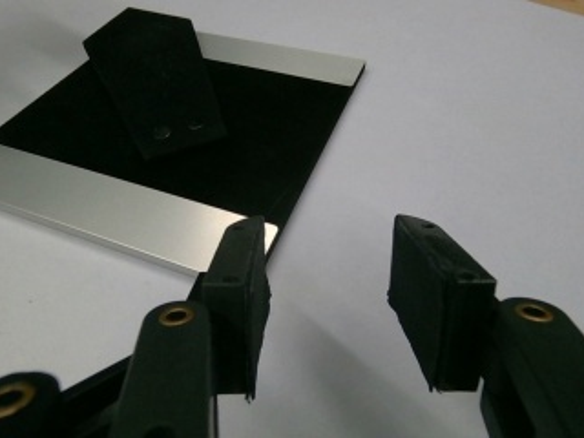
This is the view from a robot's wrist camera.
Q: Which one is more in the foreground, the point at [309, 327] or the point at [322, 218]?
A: the point at [309, 327]
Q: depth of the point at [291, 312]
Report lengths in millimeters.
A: 134 mm
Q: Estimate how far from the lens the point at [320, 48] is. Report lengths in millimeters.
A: 244 mm
